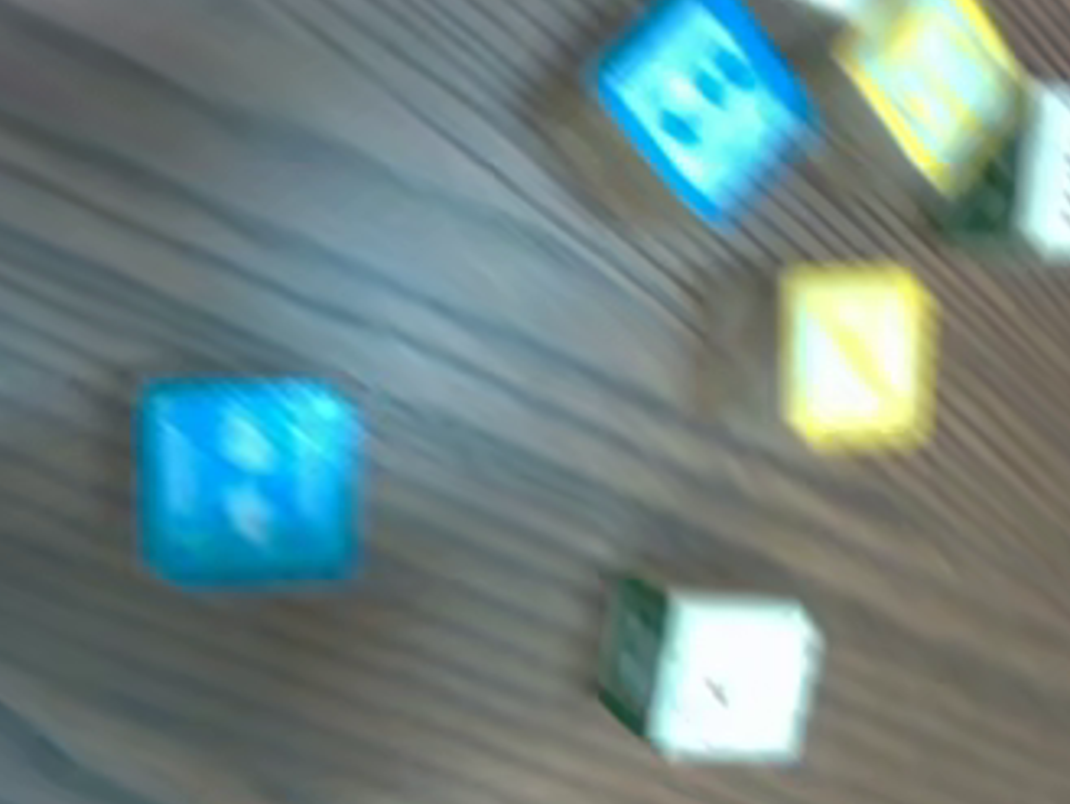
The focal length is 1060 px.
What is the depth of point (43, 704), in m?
0.188
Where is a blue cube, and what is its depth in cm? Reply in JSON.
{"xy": [252, 473], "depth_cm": 16.5}
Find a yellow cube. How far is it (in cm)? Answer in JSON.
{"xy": [856, 353], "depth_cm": 20.2}
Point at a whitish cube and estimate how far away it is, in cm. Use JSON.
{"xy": [720, 672], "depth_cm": 20.6}
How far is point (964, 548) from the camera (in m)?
0.262
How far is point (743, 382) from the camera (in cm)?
22.2
